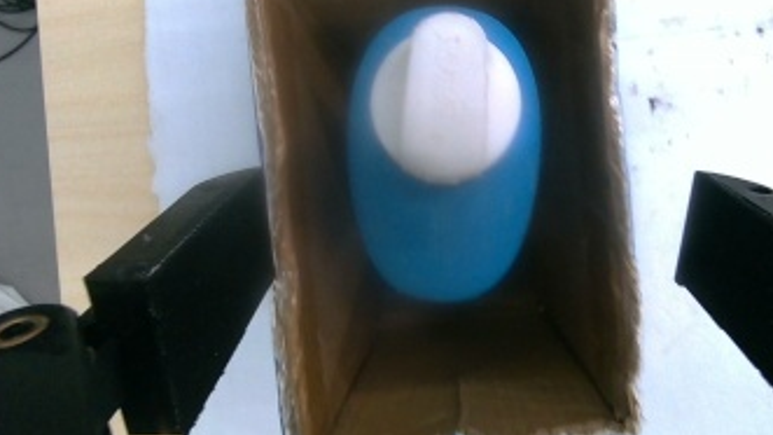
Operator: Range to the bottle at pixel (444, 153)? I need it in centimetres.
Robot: 10.4 centimetres
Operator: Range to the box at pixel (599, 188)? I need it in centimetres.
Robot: 14.2 centimetres
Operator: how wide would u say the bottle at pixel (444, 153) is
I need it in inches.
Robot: 1.9 inches
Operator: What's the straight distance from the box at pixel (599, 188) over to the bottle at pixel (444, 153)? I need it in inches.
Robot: 2.3 inches
